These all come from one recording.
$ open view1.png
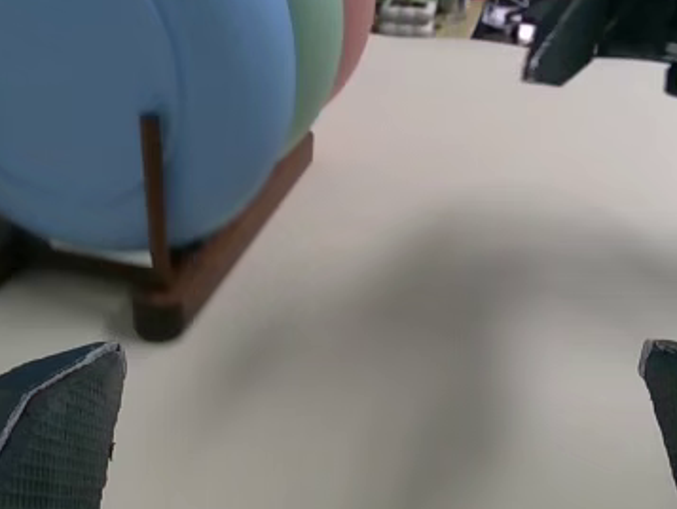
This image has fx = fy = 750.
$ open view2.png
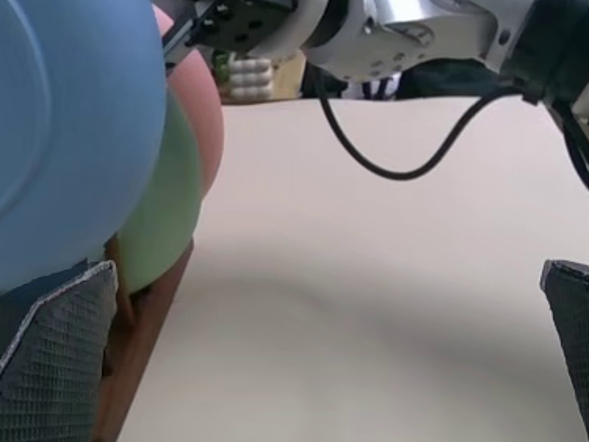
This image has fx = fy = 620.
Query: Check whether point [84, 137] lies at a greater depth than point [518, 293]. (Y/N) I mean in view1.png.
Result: N
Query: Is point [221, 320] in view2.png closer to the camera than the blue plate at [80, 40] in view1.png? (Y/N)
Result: N
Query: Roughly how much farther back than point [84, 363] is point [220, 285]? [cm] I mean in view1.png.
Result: 26.7
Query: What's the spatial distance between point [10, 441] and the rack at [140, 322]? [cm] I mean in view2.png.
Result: 30.2
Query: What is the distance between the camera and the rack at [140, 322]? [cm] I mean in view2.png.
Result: 35.7
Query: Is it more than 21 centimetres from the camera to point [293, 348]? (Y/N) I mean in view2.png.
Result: Y
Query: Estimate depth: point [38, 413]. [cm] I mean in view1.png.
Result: 7.3
